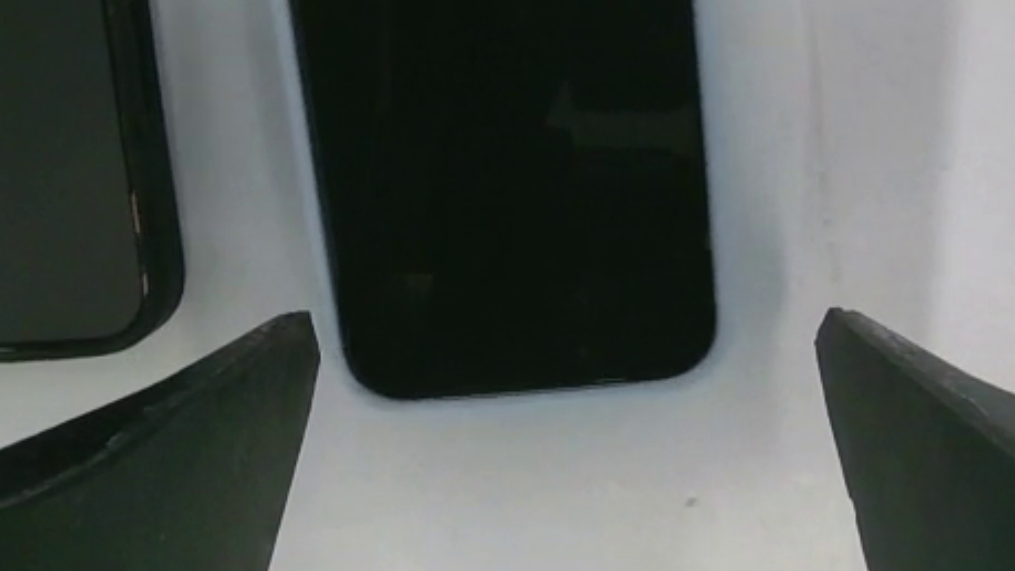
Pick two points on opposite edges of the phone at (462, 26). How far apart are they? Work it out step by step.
Actual size ≈ 6.9 cm
Edge pixels: (297, 41), (691, 7)
Size in the image = √((691 - 297)² + (41 - 7)²) = 395 px
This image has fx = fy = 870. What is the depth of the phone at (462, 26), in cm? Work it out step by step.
Depth = focal length · actual size / size in the image = 870 · 6.9 / 395 = 15.2 cm
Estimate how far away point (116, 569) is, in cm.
8.5
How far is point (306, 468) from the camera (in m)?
0.175
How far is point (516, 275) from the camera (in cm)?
15.8
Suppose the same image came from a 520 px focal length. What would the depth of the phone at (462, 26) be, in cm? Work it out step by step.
Depth = focal length · actual size / size in the image = 520 · 6.9 / 395 = 9.1 cm
